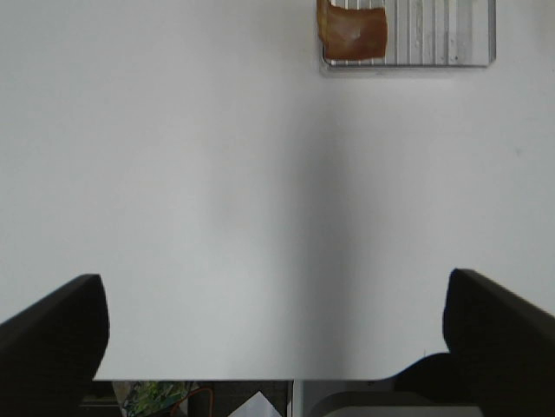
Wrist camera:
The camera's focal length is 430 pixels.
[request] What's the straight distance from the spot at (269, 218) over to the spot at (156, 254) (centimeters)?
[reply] The distance is about 9.9 centimeters.
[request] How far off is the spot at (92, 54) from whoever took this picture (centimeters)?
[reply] It's about 35.9 centimeters away.
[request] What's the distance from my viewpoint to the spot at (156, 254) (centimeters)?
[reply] Depth: 36.2 centimeters.
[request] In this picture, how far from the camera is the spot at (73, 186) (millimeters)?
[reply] Maybe 359 millimeters.
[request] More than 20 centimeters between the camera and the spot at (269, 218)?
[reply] Yes
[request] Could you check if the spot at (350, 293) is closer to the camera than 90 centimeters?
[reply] Yes
